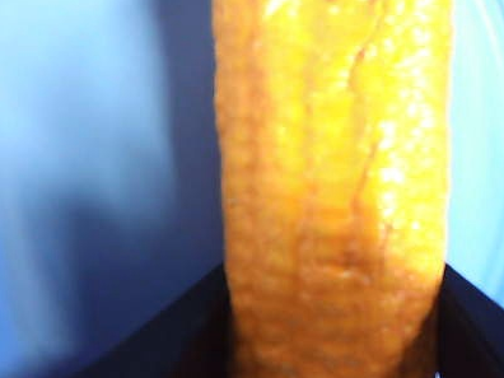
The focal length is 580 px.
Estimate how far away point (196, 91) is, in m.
0.139
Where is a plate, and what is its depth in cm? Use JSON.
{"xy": [56, 88], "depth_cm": 12.4}
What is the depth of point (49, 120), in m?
0.124
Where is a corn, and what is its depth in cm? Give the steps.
Location: (330, 149)
Edges: (222, 155), (448, 155)
Span in pixels = 448 - 222 = 226 px
True span ≈ 4.0 cm
Distance from the camera = focal length · true span / span in pixels = 580 · 4.0 / 226 = 10.3 cm
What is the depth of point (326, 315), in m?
0.096
